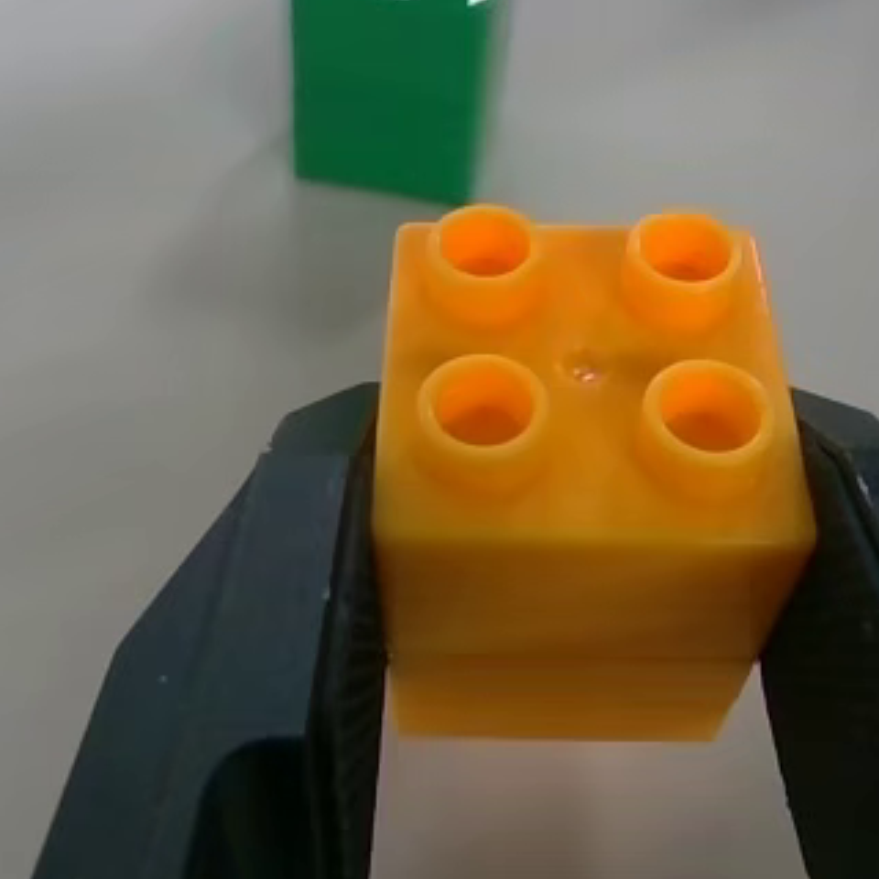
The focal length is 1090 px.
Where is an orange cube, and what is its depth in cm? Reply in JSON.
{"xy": [591, 523], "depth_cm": 7.7}
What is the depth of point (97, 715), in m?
0.06
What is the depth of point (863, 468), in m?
0.08
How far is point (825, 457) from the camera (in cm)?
8.0
